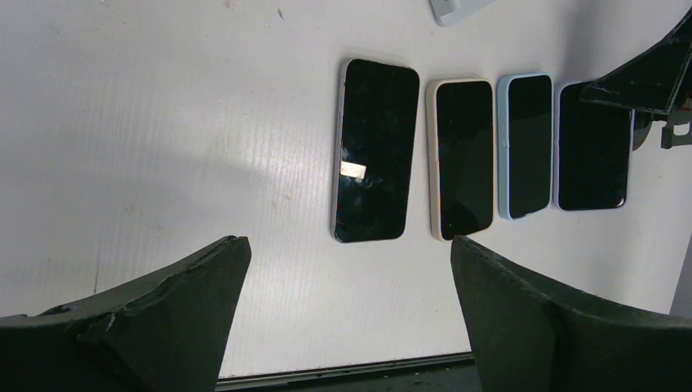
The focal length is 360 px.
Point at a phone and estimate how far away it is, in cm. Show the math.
Position in the image: (380, 86)
Endpoints: (364, 241), (382, 64)
Span in pixels = sqrt((382 - 364)^2 + (241 - 64)^2) = 178 px
Real span: about 14.3 cm
Depth = focal length * real span / span in pixels = 360 * 14.3 / 178 = 28.9 cm
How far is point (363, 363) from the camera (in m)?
0.327
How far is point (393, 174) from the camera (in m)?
0.299
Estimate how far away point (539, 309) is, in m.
0.078
